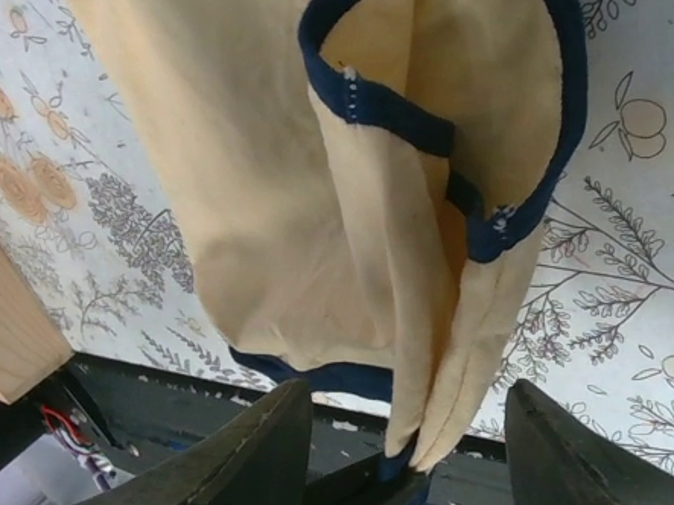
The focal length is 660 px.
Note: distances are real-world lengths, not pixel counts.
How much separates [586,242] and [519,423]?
2.24 inches

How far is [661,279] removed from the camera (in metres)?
0.152

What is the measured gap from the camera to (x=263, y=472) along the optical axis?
102 mm

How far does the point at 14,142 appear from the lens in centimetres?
31.8

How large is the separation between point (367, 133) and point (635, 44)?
0.057m

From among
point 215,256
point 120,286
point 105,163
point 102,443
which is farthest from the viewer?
point 102,443

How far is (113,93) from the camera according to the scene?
0.248m

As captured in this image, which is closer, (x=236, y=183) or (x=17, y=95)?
(x=236, y=183)

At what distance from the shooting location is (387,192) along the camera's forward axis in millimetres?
130

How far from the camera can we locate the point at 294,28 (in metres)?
0.173

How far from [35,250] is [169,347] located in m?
0.097

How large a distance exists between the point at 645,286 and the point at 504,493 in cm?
12.0

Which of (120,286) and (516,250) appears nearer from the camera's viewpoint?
(516,250)

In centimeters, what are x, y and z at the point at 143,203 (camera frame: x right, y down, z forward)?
(-7.8, -1.9, 28.0)

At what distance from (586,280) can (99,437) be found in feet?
1.427

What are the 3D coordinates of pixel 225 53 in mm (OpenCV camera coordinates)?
(-29, -53, 184)

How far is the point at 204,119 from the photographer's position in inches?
7.78

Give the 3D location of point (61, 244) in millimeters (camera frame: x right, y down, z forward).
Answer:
(-140, -3, 356)

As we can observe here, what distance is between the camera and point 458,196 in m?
0.145

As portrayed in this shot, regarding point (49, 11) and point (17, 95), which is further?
point (17, 95)

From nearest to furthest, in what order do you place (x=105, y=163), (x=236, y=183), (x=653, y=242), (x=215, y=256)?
1. (x=653, y=242)
2. (x=236, y=183)
3. (x=215, y=256)
4. (x=105, y=163)

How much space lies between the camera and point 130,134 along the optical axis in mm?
257

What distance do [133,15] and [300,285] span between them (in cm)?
8.8
